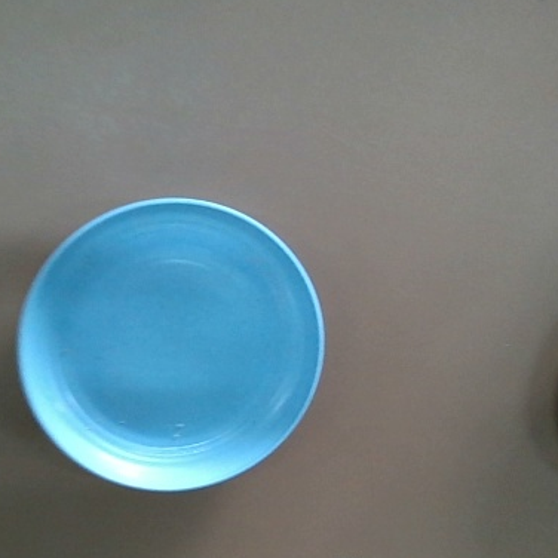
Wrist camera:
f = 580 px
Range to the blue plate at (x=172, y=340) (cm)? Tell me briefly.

The blue plate at (x=172, y=340) has a depth from the camera of 39.1 centimetres.

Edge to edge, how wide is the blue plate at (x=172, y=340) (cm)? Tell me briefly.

The blue plate at (x=172, y=340) is approximately 19.7 centimetres in width.

